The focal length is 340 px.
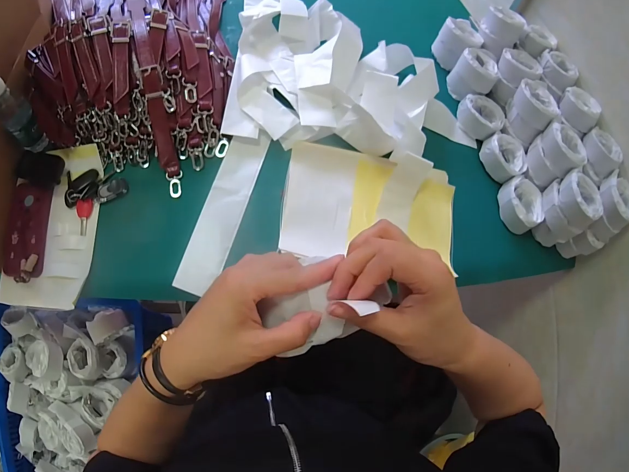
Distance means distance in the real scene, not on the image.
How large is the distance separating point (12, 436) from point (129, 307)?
1.861 feet

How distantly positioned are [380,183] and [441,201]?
113mm

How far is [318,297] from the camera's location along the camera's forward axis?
9.39 inches

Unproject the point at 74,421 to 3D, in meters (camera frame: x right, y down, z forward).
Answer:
(-0.505, 0.434, 0.520)

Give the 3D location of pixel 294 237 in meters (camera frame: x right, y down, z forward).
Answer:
(-0.028, 0.002, 0.481)

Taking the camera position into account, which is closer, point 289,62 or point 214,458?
point 214,458

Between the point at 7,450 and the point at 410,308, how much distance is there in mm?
1044

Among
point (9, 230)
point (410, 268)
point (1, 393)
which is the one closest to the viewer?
point (410, 268)

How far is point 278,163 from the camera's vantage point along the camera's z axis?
20.26 inches

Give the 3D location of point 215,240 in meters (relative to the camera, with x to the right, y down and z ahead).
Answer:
(-0.141, 0.007, 0.465)

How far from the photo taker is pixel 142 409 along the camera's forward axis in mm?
235

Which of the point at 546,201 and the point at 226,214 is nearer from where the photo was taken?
the point at 226,214

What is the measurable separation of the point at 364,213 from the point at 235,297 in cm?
33.6

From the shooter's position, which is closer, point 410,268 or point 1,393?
point 410,268

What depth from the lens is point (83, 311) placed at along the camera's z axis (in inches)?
26.95

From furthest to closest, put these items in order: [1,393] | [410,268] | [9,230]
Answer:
[1,393], [9,230], [410,268]

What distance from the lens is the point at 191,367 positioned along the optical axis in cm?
20.5

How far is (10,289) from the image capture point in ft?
1.16

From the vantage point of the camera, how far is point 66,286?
1.258 feet

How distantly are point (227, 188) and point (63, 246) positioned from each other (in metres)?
0.28

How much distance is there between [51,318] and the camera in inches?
25.84

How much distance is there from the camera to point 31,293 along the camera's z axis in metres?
0.36

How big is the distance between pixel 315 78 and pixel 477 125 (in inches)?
13.33
